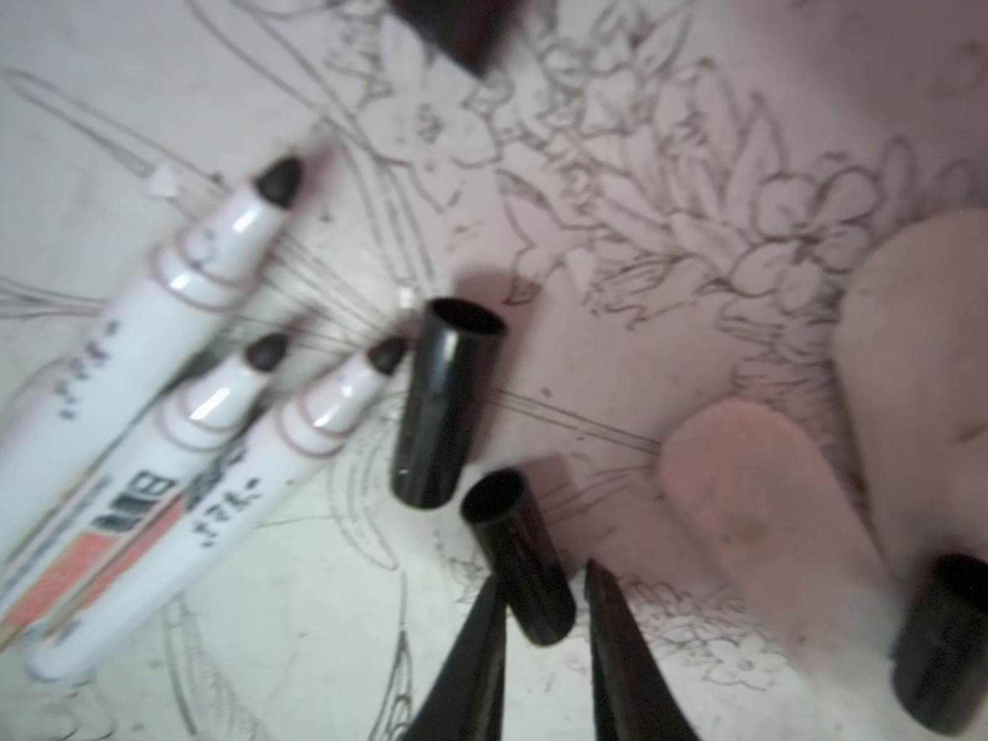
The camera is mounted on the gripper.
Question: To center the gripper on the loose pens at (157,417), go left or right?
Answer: Left, that's it.

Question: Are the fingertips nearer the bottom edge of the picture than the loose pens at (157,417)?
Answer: Yes.

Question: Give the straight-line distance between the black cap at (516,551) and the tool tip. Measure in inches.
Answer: Close to 0.9 inches.

